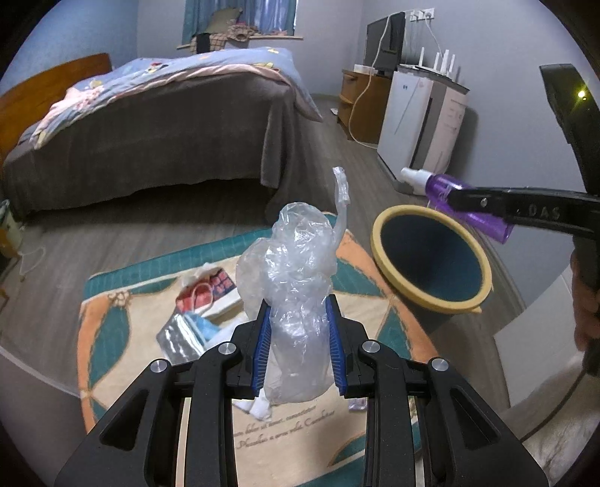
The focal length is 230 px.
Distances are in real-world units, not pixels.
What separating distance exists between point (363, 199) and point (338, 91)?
247.7 cm

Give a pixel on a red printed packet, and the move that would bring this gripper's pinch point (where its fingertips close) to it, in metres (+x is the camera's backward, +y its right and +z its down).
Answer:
[206, 292], offset (-0.165, -0.129, 0.027)

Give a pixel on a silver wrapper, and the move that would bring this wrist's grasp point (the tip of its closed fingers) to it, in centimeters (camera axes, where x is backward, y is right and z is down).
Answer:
(180, 341), offset (-10.1, -14.3, 7.7)

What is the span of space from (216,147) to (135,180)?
359 millimetres

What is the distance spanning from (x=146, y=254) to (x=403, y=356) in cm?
75.3

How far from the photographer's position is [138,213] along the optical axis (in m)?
0.760

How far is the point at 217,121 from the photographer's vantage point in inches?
22.26

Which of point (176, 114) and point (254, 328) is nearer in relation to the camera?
point (254, 328)

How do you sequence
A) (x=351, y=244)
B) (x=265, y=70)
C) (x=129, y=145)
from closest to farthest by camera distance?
(x=351, y=244) < (x=265, y=70) < (x=129, y=145)

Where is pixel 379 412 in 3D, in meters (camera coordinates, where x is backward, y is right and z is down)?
(-0.048, 0.021, 0.044)

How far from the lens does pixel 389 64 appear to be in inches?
37.17

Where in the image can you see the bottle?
[483, 217]

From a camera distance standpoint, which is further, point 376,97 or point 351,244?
point 376,97

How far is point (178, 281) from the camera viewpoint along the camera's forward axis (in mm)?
314

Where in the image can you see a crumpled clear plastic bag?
(293, 270)

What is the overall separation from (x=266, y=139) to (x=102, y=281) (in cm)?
52.1

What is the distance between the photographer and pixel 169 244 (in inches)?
26.48

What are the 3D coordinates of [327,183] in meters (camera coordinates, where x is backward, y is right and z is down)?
(-0.992, 0.120, -0.284)

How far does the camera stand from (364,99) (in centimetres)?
120.9

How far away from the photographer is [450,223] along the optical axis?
42.8 centimetres

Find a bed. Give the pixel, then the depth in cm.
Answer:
[149, 124], 54.2 cm

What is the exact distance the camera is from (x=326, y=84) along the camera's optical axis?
2.474m
